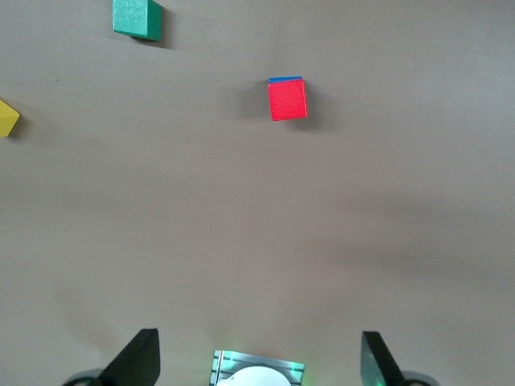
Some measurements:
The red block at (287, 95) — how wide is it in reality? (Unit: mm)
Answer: 49
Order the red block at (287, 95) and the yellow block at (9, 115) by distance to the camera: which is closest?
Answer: red block
